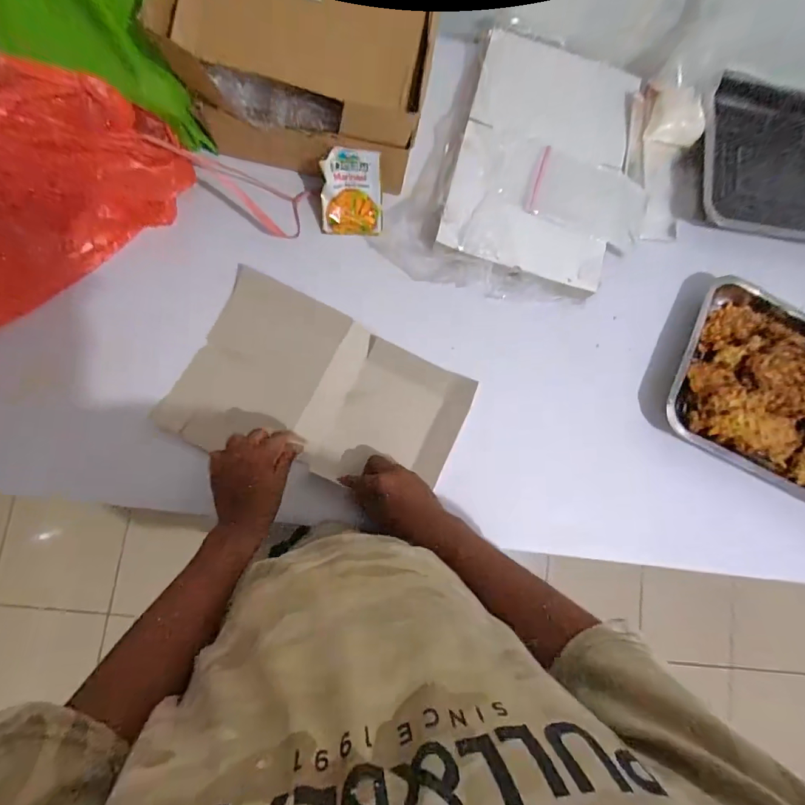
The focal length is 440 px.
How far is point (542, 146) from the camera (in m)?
0.614
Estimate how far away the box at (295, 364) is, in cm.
57.4
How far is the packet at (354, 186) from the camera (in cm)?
57.9
